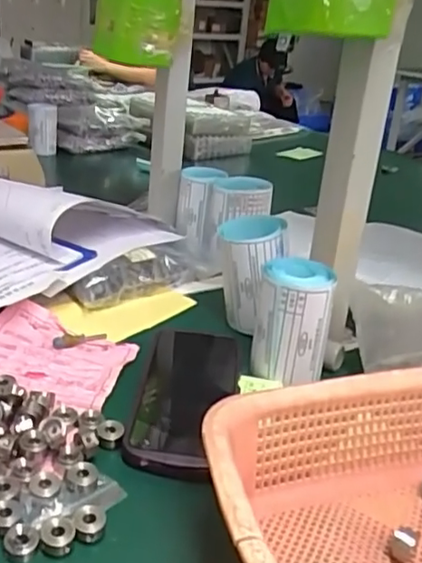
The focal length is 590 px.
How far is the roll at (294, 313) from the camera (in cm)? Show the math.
Edges: (302, 257), (282, 385)
True span ≈ 10.9 cm
Span in the image = √((302 - 282)² + (385 - 257)²) = 130 px
Distance = focal length · true span / span in the image = 590 · 10.9 / 130 = 49.5 cm
